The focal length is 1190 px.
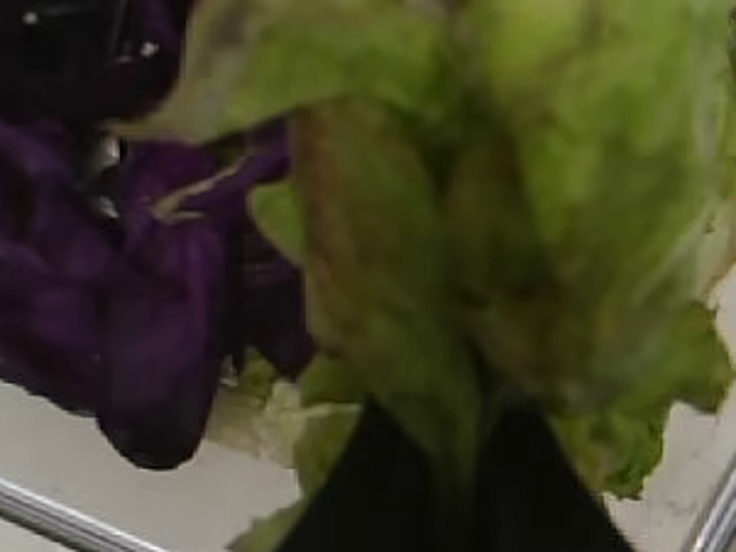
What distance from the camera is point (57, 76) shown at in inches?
7.99

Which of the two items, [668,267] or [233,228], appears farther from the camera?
[233,228]

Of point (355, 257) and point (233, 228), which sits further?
point (233, 228)

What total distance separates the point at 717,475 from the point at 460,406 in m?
0.155

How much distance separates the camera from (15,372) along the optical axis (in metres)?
0.224

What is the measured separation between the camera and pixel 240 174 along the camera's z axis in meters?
0.215

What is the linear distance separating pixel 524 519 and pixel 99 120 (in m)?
0.144

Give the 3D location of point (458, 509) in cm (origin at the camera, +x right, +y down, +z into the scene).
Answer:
(0.8, 2.0, 10.5)

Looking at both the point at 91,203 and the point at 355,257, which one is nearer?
the point at 355,257

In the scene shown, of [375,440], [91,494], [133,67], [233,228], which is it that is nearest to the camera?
[375,440]

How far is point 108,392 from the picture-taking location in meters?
0.230

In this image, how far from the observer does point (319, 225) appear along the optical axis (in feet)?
0.358

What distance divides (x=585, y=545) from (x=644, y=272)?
0.030 meters

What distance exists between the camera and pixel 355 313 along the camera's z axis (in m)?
0.107

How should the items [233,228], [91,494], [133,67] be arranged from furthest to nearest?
1. [91,494]
2. [233,228]
3. [133,67]

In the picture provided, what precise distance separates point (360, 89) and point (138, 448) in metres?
0.133

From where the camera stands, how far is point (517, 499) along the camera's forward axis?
0.316 feet

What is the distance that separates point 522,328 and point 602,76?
0.024 metres

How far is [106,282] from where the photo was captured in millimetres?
227

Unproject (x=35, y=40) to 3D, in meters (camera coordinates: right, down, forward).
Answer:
(-0.056, -0.040, 0.203)

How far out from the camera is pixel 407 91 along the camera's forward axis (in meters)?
0.106

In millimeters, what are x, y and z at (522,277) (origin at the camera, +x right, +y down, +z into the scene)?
(14, 0, 108)

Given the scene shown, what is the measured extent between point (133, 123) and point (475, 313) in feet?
0.400
